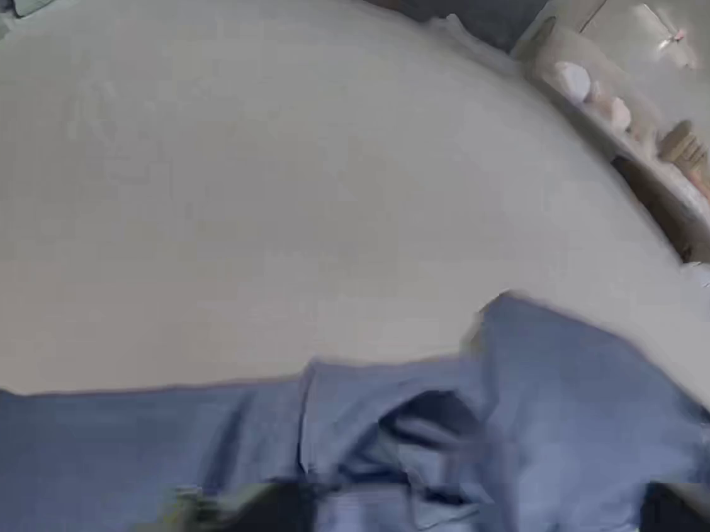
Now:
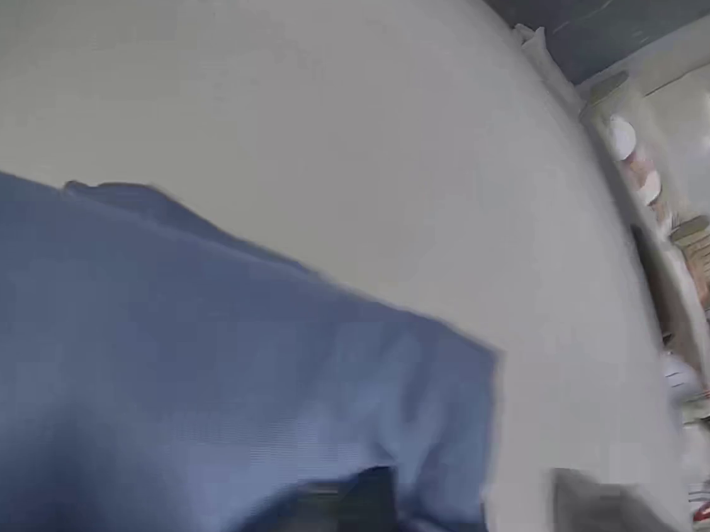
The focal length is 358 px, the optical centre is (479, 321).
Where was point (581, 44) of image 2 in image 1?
[498, 9]
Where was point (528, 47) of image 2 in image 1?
[446, 35]
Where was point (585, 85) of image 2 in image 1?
[517, 47]
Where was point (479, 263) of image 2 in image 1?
[463, 245]
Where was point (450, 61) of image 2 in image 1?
[376, 83]
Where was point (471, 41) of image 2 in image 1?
[390, 55]
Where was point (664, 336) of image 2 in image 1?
[687, 250]
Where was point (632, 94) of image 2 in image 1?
[566, 35]
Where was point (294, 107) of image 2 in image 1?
[260, 183]
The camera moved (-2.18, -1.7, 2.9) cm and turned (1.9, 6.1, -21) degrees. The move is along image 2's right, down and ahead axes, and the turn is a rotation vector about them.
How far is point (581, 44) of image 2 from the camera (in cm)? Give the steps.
Match in image 1: (498, 9)
Lens distortion: too large to triangulate
Depth by eye ≈ 218.5 cm
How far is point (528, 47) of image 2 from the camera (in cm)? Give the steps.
Match in image 1: (446, 35)
Lens distortion: too large to triangulate
Depth by eye ≈ 81.9 cm
